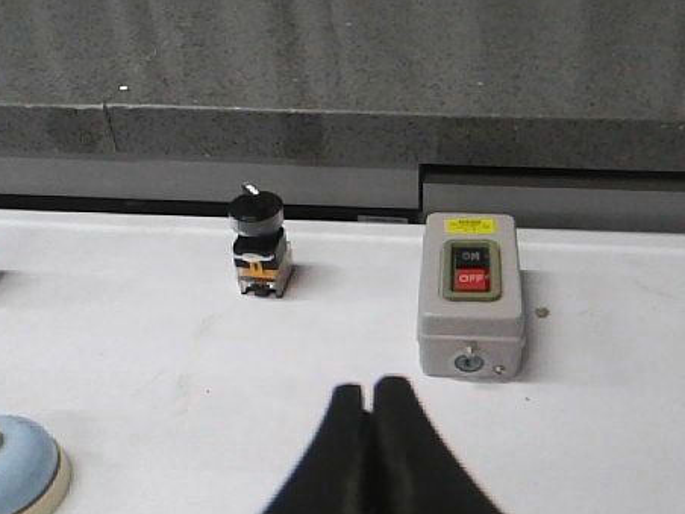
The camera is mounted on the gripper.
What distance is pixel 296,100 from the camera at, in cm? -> Roughly 51.7 cm.
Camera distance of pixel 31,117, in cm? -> Roughly 54.2 cm.
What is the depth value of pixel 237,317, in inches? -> Roughly 19.2 in.
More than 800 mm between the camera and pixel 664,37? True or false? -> False.
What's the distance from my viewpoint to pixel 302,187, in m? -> Roughly 0.562 m.
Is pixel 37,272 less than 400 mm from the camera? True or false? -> False.
